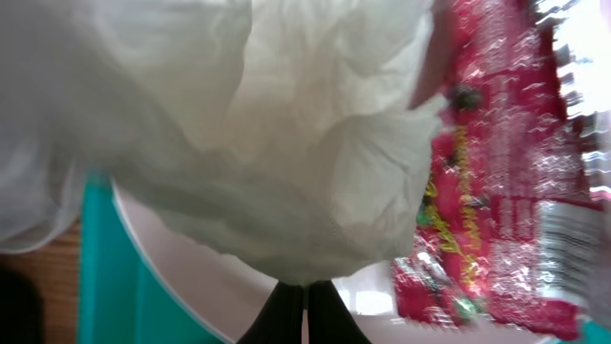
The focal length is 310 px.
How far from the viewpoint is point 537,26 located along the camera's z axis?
0.08 m

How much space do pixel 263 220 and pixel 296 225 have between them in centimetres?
1.3

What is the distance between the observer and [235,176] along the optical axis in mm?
119

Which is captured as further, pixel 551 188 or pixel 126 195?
pixel 126 195

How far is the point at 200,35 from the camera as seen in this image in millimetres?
109

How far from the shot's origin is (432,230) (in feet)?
0.34

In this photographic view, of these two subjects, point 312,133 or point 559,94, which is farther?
point 312,133

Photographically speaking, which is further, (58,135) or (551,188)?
(58,135)

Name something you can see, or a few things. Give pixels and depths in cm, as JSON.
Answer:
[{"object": "crumpled white paper napkin", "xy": [267, 124], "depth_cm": 11.5}]

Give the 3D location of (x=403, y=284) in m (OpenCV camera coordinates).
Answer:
(0.035, 0.040, 0.111)

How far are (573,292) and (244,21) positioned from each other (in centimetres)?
13.7

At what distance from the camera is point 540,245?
9.5 cm

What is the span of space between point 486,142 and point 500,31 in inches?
1.18

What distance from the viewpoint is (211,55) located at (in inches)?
4.37

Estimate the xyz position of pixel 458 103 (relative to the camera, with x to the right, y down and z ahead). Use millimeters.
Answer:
(44, -20, 90)

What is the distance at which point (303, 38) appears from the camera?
106 mm

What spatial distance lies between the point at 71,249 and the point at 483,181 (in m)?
0.16

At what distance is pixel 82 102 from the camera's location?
0.12 meters
